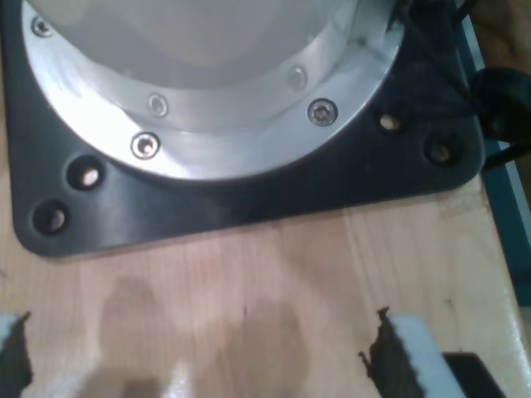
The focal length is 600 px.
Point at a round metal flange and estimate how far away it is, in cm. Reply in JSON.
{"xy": [258, 139], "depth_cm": 17.8}
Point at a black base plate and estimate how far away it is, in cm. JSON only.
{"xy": [371, 164], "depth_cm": 18.6}
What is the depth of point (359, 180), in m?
0.18
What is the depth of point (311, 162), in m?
0.19
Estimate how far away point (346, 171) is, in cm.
18.6
